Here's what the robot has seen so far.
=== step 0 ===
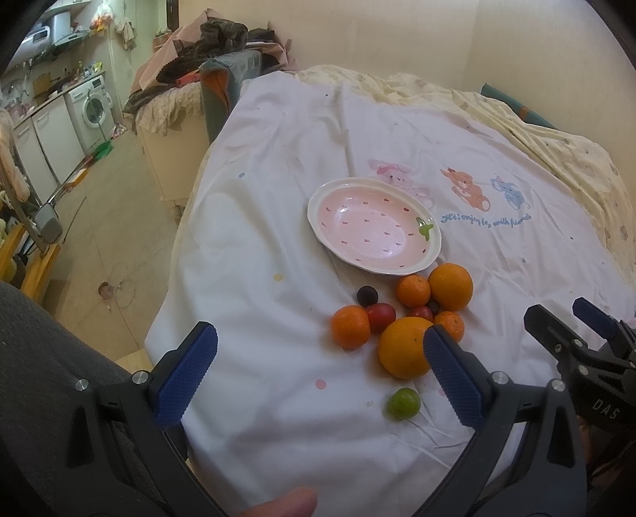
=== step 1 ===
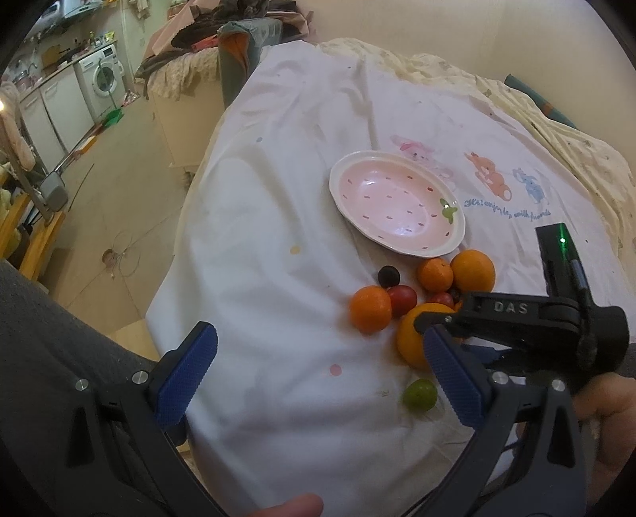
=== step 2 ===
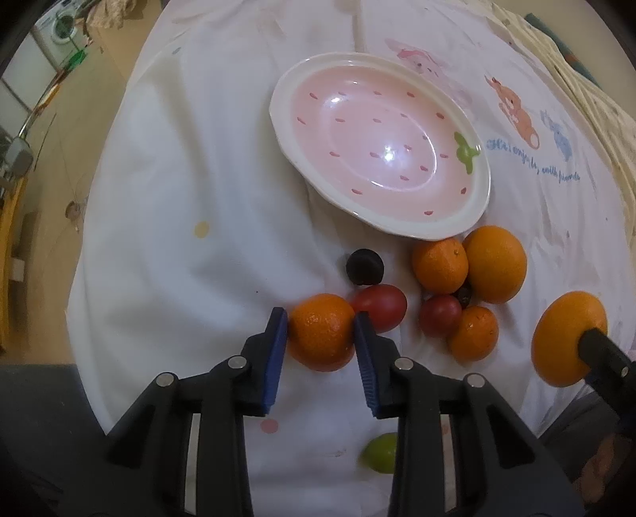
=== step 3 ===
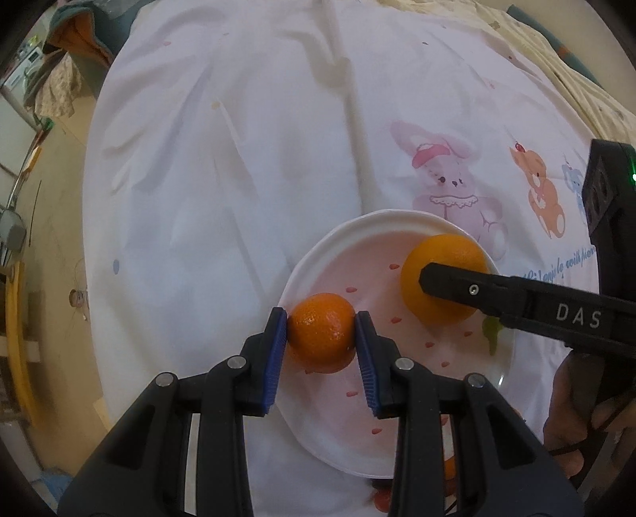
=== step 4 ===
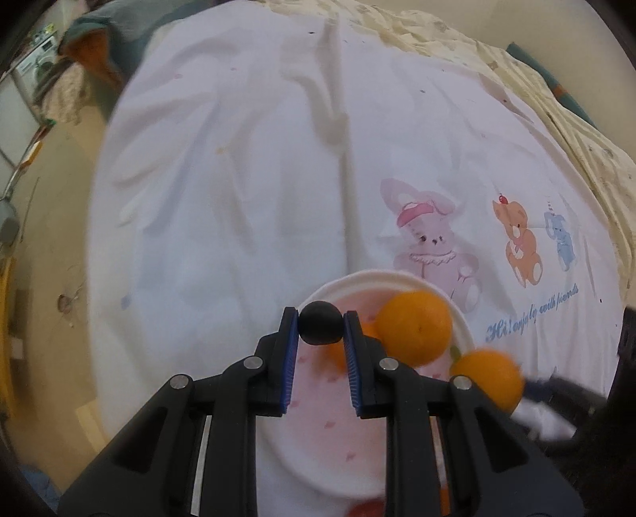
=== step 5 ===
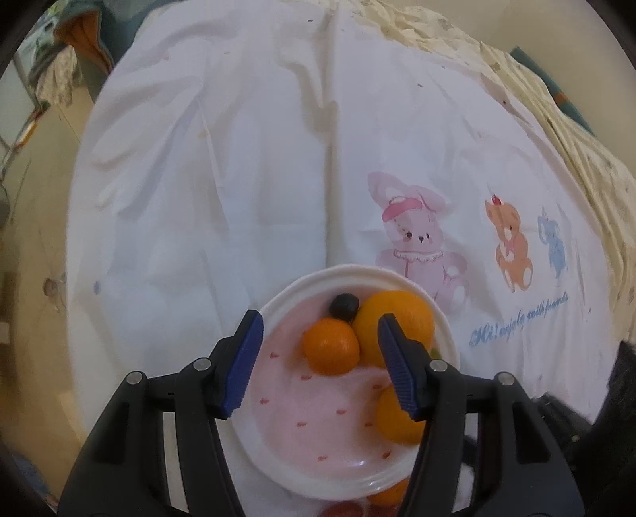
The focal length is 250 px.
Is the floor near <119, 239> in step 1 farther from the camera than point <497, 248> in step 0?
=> Yes
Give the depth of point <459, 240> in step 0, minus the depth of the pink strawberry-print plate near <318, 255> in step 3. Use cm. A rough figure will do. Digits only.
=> 19
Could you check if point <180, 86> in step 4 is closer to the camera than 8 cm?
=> No
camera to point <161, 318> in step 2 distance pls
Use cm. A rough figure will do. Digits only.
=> 11
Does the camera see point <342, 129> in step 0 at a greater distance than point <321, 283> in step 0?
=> Yes
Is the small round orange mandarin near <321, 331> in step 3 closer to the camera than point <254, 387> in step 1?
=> Yes
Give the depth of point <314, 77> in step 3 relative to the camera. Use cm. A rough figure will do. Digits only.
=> 21
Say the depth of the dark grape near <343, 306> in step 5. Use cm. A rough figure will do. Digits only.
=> 18
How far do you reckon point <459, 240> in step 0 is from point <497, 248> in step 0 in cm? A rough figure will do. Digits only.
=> 9
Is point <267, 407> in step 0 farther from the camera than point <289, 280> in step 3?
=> Yes
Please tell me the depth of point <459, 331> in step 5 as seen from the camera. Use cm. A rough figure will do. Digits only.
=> 21
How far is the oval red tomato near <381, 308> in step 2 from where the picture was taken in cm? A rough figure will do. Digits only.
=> 14
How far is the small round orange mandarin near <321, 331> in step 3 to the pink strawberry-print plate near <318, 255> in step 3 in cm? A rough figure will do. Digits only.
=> 6
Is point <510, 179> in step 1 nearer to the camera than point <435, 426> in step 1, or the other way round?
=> point <435, 426> in step 1
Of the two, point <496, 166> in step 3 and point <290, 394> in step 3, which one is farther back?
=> point <496, 166> in step 3
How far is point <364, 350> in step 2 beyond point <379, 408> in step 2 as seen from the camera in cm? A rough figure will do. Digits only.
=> 3
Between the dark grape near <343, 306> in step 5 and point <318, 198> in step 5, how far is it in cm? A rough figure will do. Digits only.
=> 10
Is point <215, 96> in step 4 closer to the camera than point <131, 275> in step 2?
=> No
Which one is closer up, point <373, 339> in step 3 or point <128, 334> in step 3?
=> point <373, 339> in step 3
